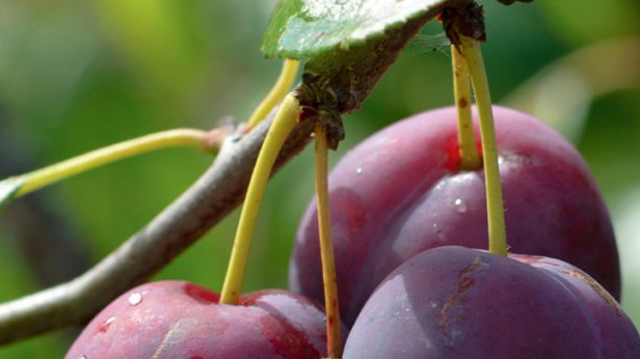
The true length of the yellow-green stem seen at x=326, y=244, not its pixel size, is 3 cm.
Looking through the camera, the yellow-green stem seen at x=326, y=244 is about 27 cm away.
